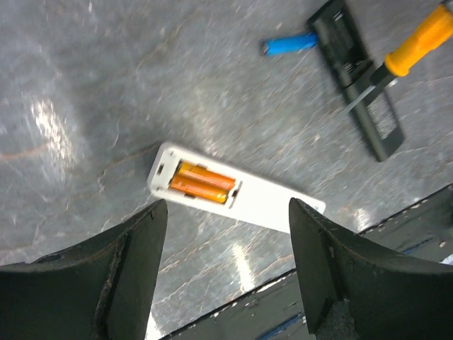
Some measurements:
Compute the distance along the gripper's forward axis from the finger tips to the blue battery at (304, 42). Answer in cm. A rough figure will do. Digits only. 12
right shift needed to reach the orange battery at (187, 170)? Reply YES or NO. NO
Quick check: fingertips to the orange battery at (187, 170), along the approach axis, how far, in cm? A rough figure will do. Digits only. 4
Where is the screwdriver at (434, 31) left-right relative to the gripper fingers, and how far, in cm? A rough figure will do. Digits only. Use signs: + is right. 12
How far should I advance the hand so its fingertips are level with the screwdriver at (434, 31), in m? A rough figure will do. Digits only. 0.08
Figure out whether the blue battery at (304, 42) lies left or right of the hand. right
